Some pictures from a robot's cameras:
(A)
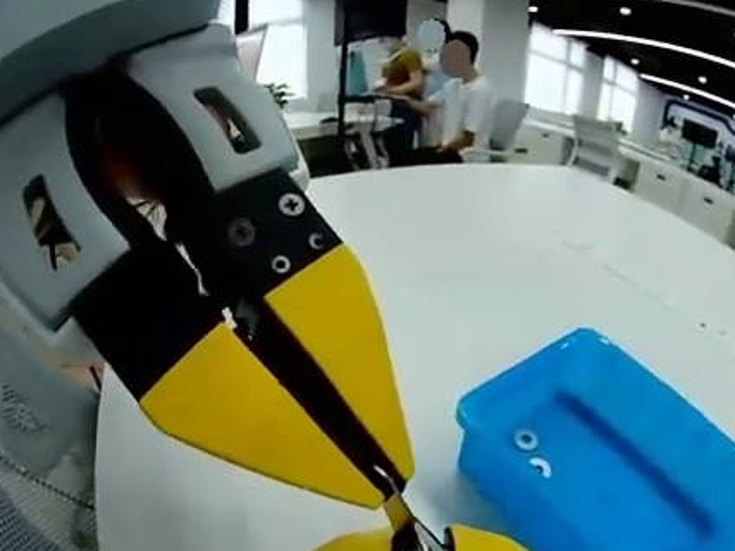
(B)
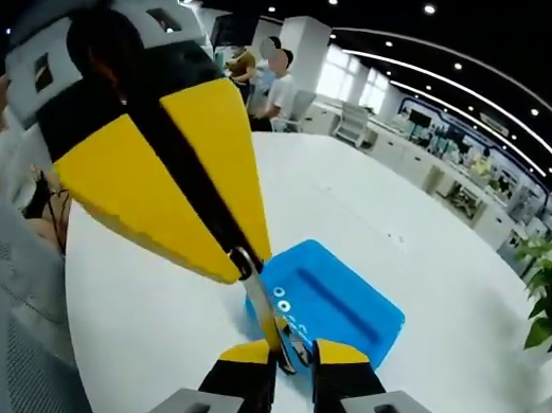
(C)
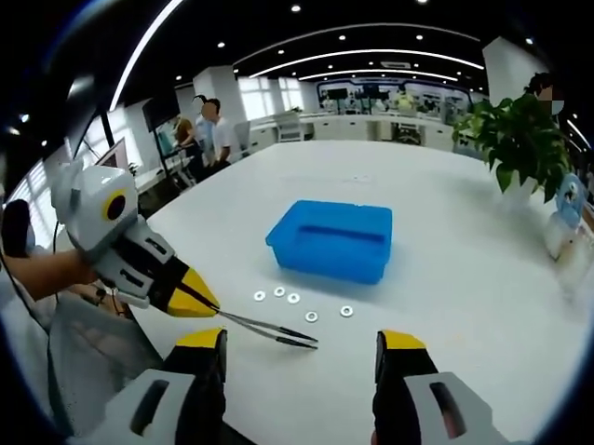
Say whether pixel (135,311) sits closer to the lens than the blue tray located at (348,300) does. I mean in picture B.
yes

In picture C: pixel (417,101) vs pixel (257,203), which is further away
pixel (417,101)

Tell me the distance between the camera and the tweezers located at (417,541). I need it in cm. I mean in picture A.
roughly 7.5 centimeters

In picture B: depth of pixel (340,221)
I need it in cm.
roughly 45.9 centimeters

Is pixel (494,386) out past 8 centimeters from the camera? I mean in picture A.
yes

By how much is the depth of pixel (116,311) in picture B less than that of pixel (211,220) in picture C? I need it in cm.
28.4 centimeters

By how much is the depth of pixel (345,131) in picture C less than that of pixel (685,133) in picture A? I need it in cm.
57.5 centimeters

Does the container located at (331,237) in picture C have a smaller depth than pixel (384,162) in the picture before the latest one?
yes

